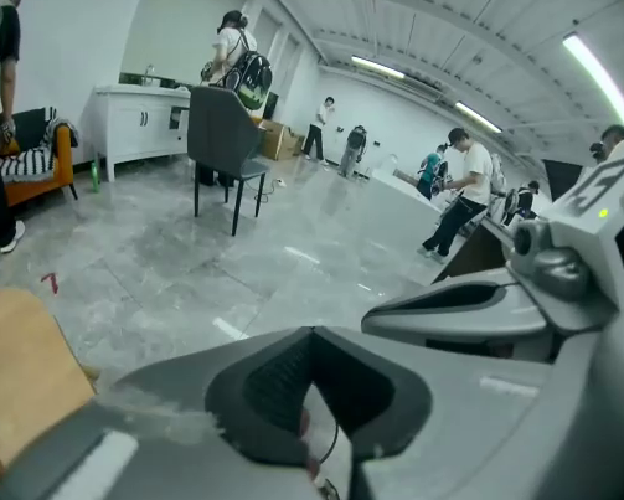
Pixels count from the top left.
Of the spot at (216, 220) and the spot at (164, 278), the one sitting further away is the spot at (216, 220).
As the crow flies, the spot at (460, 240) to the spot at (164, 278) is 4.7m.
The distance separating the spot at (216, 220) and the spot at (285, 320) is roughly 0.9m.
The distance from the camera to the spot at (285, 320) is 0.8m.
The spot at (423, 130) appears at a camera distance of 3.5m.
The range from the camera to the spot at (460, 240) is 3.4m.
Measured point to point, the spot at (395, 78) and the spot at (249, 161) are 4.4m apart.
